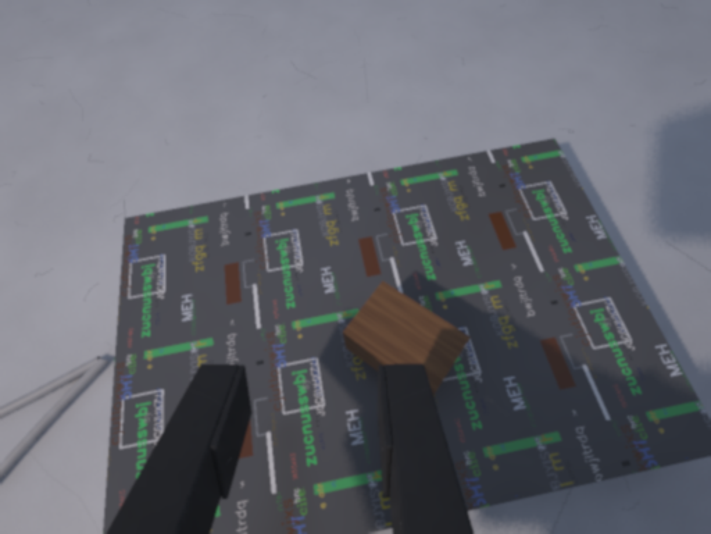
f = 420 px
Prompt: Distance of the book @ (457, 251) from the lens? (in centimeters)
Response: 16.5 centimeters

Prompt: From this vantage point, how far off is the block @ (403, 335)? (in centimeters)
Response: 13.2 centimeters

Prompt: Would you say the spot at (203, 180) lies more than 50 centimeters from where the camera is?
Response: No

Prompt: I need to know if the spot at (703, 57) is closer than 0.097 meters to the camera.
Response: No

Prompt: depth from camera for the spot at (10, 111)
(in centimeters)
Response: 24.7 centimeters

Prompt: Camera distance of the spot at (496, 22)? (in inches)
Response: 10.3 inches

